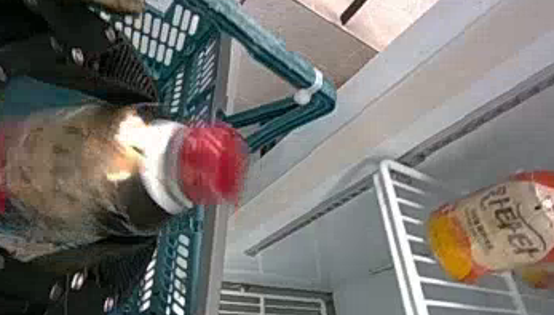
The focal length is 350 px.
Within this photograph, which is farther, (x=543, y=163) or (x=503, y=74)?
(x=543, y=163)

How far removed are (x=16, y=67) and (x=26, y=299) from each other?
7.2cm

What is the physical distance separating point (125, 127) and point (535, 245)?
0.265 m

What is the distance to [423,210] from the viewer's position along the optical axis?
31.9 cm

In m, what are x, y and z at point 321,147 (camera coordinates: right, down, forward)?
(0.040, -0.008, 0.315)

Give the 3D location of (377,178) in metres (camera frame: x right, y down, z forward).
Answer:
(0.089, 0.019, 0.308)

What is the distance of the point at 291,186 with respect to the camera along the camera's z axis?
370 millimetres

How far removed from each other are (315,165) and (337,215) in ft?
0.401

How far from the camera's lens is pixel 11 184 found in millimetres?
166

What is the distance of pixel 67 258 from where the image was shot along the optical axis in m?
0.129

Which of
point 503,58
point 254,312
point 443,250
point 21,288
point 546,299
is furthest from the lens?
point 254,312

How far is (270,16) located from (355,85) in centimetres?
80.7

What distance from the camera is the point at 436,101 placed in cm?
27.1

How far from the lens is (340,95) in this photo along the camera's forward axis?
312 millimetres

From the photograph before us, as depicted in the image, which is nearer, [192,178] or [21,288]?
[21,288]

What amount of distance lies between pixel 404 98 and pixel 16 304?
0.257 m

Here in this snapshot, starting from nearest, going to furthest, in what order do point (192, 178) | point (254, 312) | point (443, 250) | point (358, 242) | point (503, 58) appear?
point (192, 178), point (503, 58), point (443, 250), point (358, 242), point (254, 312)

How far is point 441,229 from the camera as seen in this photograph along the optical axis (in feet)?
0.922

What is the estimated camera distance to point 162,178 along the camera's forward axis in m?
0.154

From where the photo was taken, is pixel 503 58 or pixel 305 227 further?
pixel 305 227

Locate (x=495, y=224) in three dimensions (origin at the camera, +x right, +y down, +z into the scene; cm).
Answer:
(15.7, 4.8, 24.8)

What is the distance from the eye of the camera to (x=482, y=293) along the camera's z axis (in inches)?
12.53

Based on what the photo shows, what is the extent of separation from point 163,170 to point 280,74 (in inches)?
3.18
